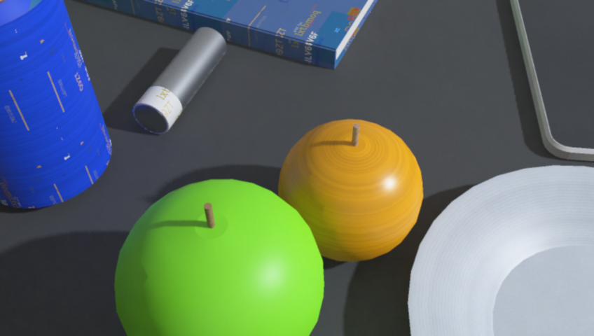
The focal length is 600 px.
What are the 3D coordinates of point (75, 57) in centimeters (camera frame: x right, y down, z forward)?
(-9.3, -4.6, 24.9)

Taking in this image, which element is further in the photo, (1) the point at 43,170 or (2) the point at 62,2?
(1) the point at 43,170

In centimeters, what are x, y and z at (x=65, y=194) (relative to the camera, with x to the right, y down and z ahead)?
(-10.7, 1.2, 27.6)

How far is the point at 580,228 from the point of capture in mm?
265

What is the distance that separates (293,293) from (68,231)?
0.133 m

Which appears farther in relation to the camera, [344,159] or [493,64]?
[493,64]

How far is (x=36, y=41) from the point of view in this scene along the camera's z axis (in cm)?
22.3

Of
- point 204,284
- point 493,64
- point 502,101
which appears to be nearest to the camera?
point 204,284

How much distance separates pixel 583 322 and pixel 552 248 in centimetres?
3.5

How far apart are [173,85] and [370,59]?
120 mm

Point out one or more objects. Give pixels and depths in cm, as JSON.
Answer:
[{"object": "battery", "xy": [180, 81], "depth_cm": 31.4}]

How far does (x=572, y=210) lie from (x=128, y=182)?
0.685 feet

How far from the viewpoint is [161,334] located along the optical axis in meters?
0.185

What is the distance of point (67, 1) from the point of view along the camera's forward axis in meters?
0.398

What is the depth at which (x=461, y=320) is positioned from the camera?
0.763 ft

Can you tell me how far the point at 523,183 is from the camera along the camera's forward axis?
271 mm

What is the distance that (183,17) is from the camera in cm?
37.0

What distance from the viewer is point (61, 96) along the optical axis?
0.245 metres
